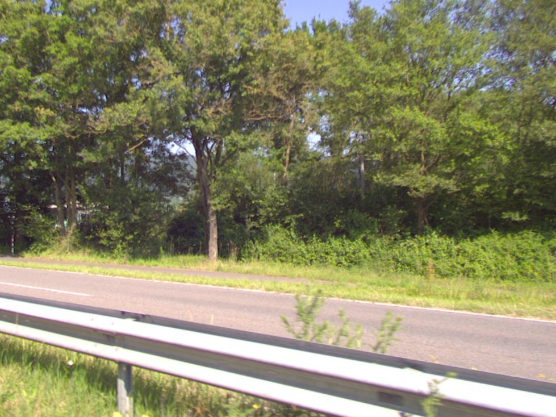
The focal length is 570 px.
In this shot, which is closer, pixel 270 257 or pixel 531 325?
pixel 531 325

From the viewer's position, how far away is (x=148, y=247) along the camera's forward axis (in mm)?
22590

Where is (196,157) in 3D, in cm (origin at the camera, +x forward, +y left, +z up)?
(2075, 303, 184)

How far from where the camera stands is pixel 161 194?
22565mm

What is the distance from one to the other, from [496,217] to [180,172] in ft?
42.4

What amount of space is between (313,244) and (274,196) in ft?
11.3

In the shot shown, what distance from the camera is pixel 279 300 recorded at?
1244cm

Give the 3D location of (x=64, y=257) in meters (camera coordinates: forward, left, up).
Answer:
(24.63, 9.69, -2.20)

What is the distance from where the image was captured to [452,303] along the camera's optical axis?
13.1 metres

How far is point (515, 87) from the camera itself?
71.1ft

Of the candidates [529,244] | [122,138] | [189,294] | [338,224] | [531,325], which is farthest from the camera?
[338,224]

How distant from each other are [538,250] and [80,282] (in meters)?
16.3

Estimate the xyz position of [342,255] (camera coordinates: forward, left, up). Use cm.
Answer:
(2496, -264, -193)

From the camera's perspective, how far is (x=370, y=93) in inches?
885

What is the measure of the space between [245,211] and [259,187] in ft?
4.87

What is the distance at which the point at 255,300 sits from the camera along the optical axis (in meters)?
12.3

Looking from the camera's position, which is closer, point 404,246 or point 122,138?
point 122,138

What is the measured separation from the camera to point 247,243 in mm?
27508

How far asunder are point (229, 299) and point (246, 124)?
28.3 ft

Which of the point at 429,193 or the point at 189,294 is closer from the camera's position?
the point at 189,294

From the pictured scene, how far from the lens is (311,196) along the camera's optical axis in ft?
99.3

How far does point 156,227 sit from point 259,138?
5981 millimetres

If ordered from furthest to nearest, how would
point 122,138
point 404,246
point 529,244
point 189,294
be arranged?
point 404,246 > point 529,244 > point 122,138 > point 189,294
